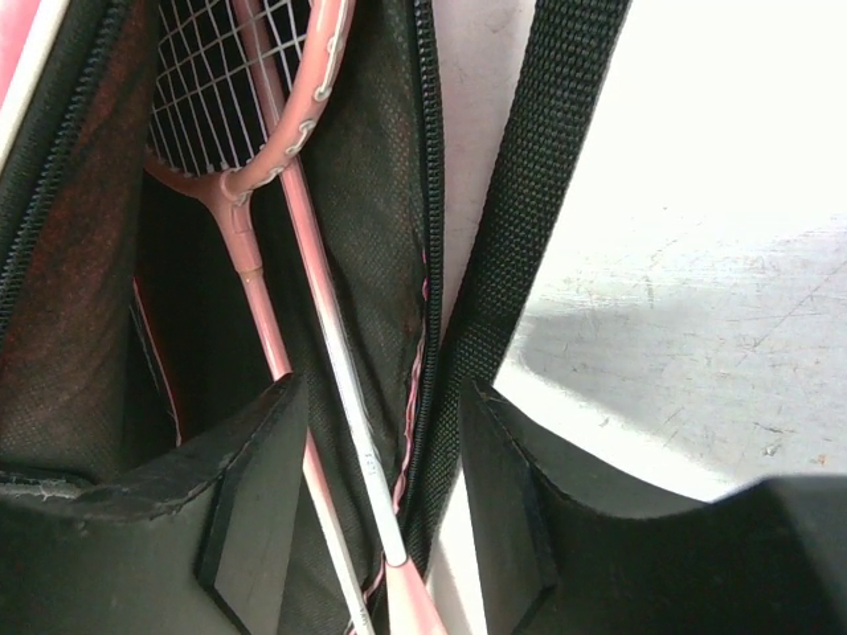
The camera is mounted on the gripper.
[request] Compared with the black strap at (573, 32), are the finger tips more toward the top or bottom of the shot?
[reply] bottom
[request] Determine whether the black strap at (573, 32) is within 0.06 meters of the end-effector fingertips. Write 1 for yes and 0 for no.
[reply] 0
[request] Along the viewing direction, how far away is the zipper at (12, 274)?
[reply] 0.114 meters
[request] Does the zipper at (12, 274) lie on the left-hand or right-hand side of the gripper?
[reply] left
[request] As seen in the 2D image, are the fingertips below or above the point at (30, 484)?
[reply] above
